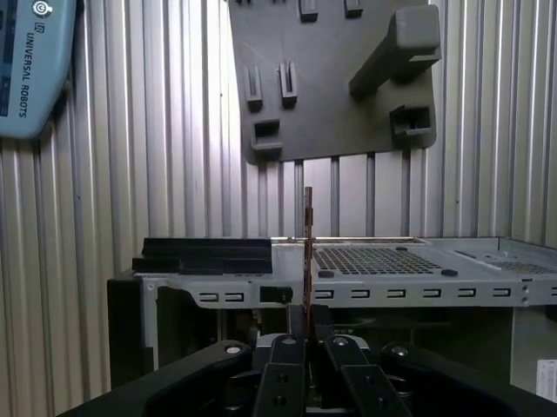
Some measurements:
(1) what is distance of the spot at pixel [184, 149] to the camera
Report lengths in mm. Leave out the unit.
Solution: 363
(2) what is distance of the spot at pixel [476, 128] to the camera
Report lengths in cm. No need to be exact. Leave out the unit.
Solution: 37
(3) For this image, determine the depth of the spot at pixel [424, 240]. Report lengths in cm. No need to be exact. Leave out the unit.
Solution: 36
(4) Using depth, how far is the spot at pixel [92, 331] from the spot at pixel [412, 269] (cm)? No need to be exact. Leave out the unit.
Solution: 34
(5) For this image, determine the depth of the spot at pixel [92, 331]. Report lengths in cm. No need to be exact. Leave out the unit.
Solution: 37
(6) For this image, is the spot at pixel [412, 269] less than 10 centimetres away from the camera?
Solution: nope
